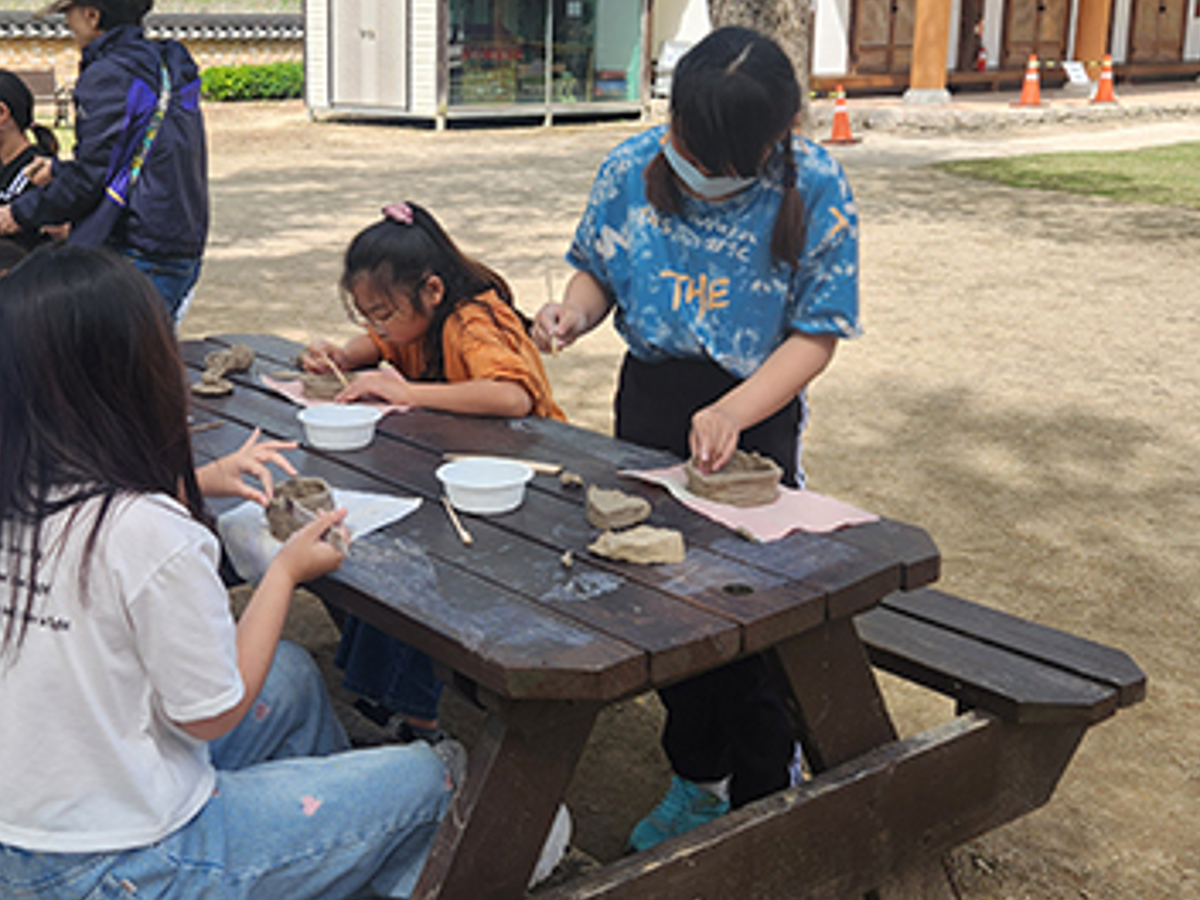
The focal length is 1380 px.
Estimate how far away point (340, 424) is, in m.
2.586
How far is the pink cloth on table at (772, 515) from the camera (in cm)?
214.1
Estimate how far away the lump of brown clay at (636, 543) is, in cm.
196.5
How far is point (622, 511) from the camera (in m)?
2.075
